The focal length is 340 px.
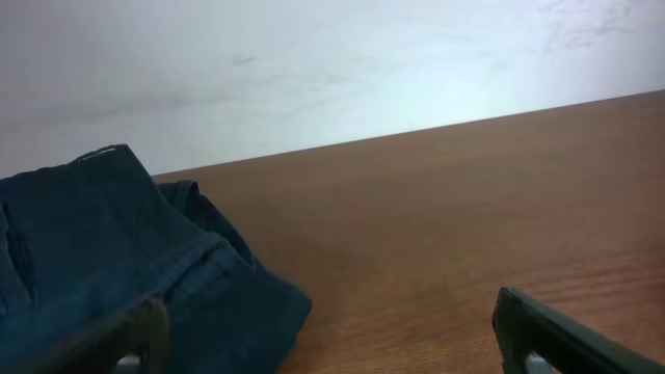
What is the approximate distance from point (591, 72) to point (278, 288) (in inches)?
28.34

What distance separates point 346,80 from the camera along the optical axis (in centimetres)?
58.3

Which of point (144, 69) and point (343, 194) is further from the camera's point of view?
point (144, 69)

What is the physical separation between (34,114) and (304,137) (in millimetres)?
440

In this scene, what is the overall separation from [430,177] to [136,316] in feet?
1.485

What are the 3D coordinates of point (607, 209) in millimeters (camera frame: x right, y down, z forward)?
(313, 25, 382)

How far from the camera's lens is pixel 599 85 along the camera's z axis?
0.654m

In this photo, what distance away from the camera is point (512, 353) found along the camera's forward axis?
8.7 centimetres

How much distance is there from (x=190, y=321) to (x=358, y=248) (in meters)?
0.212

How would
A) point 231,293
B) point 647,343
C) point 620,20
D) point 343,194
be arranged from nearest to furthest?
point 231,293, point 647,343, point 343,194, point 620,20

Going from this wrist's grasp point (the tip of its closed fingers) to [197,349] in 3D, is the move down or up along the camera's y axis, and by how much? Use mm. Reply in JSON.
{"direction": "down", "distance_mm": 64}

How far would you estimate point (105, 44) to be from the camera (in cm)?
50.9

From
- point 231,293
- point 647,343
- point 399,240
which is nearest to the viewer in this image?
point 231,293

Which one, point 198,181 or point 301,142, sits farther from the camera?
point 301,142

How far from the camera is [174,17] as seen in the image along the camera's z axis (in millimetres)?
504

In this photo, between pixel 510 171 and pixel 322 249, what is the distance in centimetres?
29.7

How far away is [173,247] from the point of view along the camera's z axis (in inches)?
8.25

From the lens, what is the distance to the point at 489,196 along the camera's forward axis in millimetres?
432

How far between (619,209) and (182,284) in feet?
1.489

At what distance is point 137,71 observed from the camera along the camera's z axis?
0.532 m

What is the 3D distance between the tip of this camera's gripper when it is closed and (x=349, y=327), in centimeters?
21.1

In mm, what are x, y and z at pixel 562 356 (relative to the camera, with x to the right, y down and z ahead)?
(47, 35, 68)

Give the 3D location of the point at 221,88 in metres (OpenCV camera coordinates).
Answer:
(-0.187, -0.165, 0.562)

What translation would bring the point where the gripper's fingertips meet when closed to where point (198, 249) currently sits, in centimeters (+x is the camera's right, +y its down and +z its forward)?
(-7.9, 0.3, 10.3)

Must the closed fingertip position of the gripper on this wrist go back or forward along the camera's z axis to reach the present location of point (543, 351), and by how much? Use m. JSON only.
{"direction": "back", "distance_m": 0.021}

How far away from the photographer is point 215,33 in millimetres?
523
